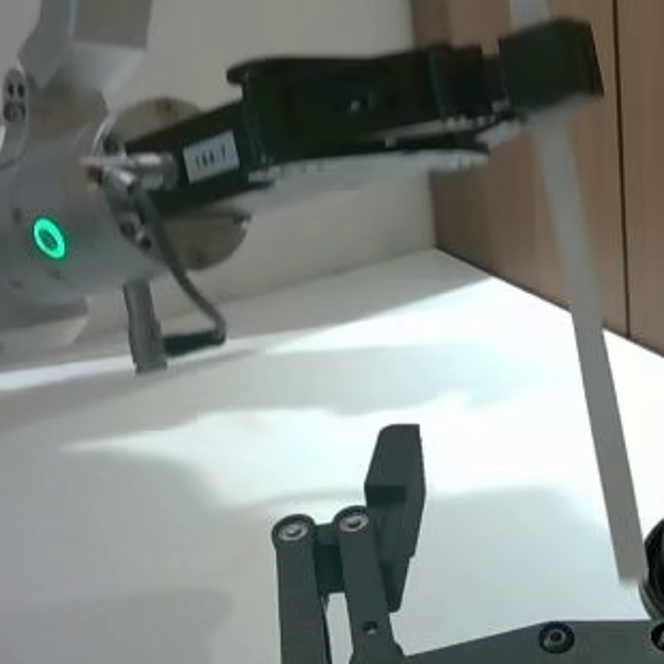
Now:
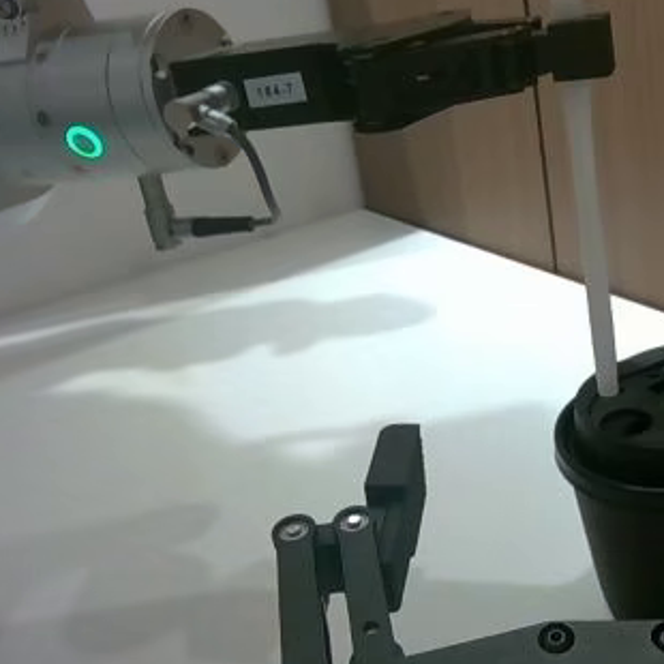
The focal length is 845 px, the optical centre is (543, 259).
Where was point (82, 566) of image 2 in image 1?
[149, 629]
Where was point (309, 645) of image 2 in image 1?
on the gripper
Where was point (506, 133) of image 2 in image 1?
[584, 192]
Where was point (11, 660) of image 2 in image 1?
out of view
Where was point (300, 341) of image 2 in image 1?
[368, 394]
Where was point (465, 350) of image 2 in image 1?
[534, 418]
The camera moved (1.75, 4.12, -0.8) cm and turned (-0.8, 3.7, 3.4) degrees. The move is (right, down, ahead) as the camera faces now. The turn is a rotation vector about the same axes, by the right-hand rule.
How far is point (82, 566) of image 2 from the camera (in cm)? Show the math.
In image 1: (149, 629)
Lens distortion: small
Without the rotation = (149, 629) rotated by (0.8, -3.7, -3.4) degrees = (106, 652)
Disparity in y = 652 - 566 = 86 px
Pixels from centre = 652 - 259 = 393 px
Depth = (focal length * move down - pixels from centre * move ahead) / disparity = (845 * 4.12 - 393 * (-0.8)) / 86 = (3481.4 - (-314.4)) / 86 = 3795.8 / 86 = 44.1 cm
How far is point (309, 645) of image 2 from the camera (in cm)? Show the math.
In image 1: it moves with the camera, so can't triangulate
Estimated depth ≈ 13.2 cm
